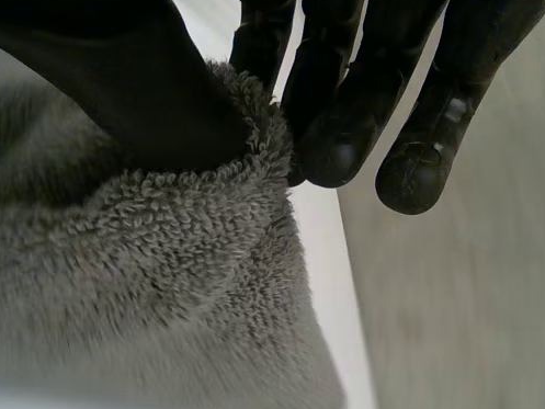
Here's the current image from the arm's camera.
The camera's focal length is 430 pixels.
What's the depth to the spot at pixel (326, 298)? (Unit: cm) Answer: 53.9
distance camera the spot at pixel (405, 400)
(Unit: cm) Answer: 57.6
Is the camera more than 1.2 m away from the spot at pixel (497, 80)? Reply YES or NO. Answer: NO.
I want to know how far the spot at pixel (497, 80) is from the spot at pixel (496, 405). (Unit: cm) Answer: 43.0
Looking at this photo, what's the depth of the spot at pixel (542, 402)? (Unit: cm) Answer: 50.1
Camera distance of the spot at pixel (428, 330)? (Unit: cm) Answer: 58.0
